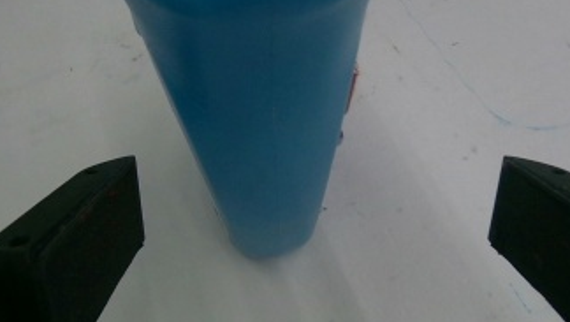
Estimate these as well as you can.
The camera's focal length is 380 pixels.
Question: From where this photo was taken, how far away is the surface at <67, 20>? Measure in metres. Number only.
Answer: 0.248

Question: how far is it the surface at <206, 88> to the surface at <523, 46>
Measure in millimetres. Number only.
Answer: 254

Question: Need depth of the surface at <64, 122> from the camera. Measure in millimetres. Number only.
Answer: 216

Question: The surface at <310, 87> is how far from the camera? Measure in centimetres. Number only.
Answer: 7.3

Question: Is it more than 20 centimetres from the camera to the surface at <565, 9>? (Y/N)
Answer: Y.

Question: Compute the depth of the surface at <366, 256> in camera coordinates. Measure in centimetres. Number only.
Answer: 18.7

